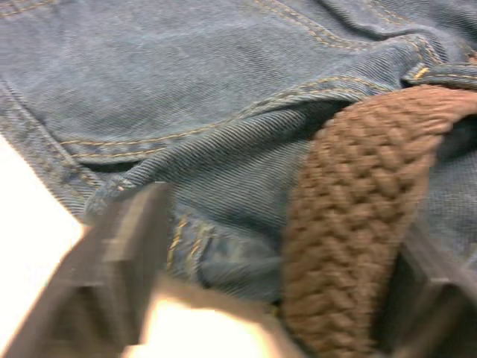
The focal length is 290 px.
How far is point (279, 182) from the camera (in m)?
0.097
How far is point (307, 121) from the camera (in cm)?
9.9
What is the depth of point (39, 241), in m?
0.108
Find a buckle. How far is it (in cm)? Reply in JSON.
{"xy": [88, 312], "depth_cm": 5.5}
